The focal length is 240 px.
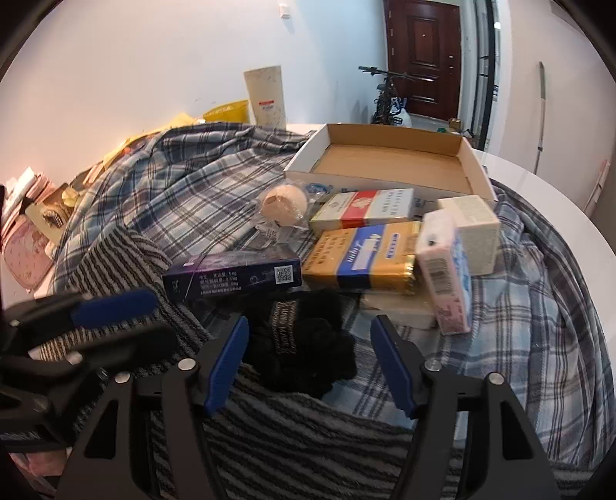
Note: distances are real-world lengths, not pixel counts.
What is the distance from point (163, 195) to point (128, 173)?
0.10 m

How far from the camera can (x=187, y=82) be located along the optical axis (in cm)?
59.8

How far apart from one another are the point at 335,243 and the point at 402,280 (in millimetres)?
68

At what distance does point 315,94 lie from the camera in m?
1.36

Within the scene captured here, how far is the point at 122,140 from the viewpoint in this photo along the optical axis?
49.1cm

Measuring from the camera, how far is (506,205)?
20.4 centimetres

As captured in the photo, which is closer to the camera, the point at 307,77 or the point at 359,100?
the point at 307,77

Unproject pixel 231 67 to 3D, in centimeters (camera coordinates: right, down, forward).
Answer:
(-31.9, -80.5, 72.4)

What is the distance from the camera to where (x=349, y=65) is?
165.2cm

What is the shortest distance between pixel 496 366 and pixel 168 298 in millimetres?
239

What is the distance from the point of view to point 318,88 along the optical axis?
1354 millimetres

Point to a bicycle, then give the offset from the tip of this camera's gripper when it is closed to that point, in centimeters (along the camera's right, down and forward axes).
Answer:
(385, 96), offset (78.5, -164.2, 175.0)

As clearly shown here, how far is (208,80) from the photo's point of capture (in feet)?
2.20

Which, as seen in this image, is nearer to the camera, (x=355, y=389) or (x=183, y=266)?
(x=355, y=389)

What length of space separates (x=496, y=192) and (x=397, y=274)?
0.24 metres

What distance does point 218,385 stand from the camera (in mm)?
68

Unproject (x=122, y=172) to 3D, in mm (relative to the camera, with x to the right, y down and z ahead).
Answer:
(-312, -144, 291)

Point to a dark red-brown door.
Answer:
[424, 58]

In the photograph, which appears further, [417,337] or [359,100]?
[359,100]
